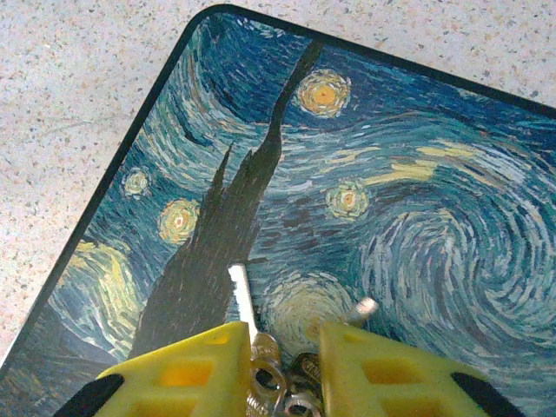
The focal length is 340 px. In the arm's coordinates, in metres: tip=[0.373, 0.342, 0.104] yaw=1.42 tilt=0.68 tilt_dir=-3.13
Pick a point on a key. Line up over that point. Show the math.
Key: pixel (241, 295)
Spot straight below the gripper: (287, 334)
Error right in the picture ~ -0.014 m
Error up in the picture ~ 0.011 m
Picture right, in the arm's axes = (cos(yaw), sin(yaw)) = (cos(1.42), sin(1.42)) = (0.150, 0.989)
Picture up, in the arm's axes = (-sin(yaw), cos(yaw)) = (-0.989, 0.150)
Move = error right * picture right + error up * picture up = -0.014 * (0.150, 0.989) + 0.011 * (-0.989, 0.150) = (-0.013, -0.012) m
Goal = tip + move = (0.373, 0.342) + (-0.013, -0.012) = (0.360, 0.330) m
Distance to move = sqrt((-0.013)**2 + (-0.012)**2) = 0.018 m
Already lined up (within 0.02 m)? 0.018 < 0.02, so yes
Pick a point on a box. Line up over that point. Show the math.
Box: pixel (417, 175)
Spot straight below the gripper: (287, 334)
Error right in the picture ~ 0.039 m
Error up in the picture ~ 0.046 m
Picture right, in the arm's axes = (cos(yaw), sin(yaw)) = (cos(1.42), sin(1.42)) = (0.150, 0.989)
Picture up, in the arm's axes = (-sin(yaw), cos(yaw)) = (-0.989, 0.150)
Move = error right * picture right + error up * picture up = 0.039 * (0.150, 0.989) + 0.046 * (-0.989, 0.150) = (-0.040, 0.045) m
Goal = tip + move = (0.373, 0.342) + (-0.040, 0.045) = (0.333, 0.387) m
Distance to move = sqrt((-0.040)**2 + 0.045**2) = 0.060 m
Already lined up (within 0.02 m)? 0.060 >= 0.02, so no
